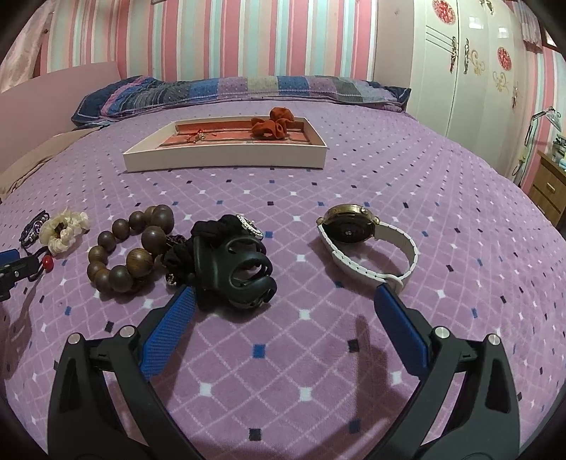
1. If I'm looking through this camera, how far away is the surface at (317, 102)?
99.5 centimetres from the camera.
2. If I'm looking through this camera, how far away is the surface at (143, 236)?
13.3 centimetres from the camera.
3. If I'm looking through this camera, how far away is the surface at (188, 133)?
47.4 centimetres from the camera.
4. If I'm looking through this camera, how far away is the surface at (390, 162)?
36.1 centimetres from the camera.
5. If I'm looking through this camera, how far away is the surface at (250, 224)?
14.7 centimetres from the camera.
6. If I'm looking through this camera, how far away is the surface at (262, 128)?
41.5 centimetres from the camera.
